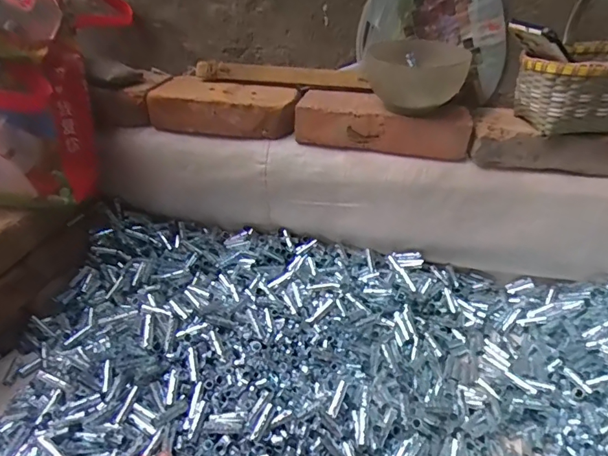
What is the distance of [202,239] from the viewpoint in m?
0.755

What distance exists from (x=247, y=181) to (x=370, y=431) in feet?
1.305

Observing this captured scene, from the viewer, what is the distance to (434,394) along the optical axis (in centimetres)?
52.8

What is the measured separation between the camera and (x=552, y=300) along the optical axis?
66.5 cm

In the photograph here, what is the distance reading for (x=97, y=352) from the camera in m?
0.510

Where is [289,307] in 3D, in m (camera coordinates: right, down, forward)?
(-0.020, 0.105, 0.600)

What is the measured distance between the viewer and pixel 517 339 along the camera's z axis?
0.647 metres

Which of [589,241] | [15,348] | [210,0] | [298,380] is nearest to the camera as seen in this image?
[298,380]

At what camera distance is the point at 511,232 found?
66.1 centimetres

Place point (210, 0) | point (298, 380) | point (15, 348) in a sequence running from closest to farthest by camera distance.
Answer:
1. point (298, 380)
2. point (15, 348)
3. point (210, 0)

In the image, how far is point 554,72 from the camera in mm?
523

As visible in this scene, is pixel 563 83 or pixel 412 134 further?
pixel 412 134

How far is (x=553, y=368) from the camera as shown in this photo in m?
0.578

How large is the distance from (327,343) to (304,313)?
0.051m

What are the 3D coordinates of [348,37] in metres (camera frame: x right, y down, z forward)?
(0.066, -0.283, 0.679)

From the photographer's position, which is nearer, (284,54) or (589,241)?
(589,241)

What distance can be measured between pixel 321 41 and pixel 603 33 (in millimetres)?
378

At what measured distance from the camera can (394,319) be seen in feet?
2.007

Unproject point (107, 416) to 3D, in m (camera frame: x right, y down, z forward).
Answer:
(-0.202, 0.194, 0.468)

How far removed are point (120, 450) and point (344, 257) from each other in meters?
0.399

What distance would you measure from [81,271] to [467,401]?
1.848 ft

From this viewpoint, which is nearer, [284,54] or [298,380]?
[298,380]

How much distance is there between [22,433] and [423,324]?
489 mm
